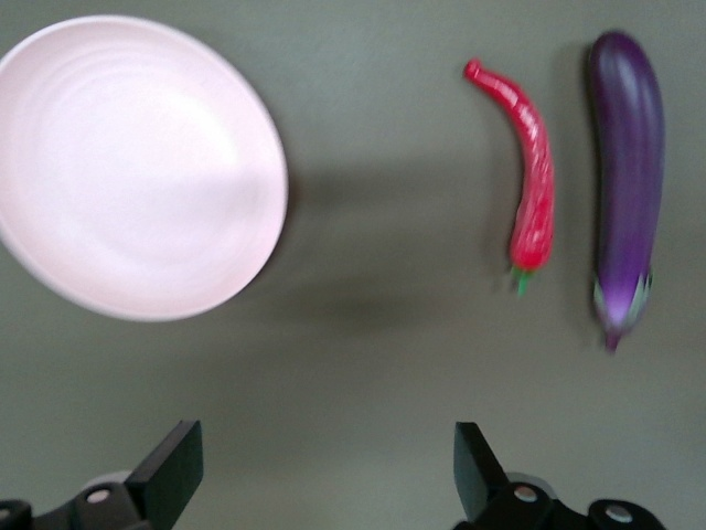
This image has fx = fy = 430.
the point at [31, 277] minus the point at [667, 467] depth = -10.9 cm
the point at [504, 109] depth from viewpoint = 30.9 cm
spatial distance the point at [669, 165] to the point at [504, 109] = 14.6 cm
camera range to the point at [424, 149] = 31.5 cm
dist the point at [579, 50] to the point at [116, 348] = 41.9 cm
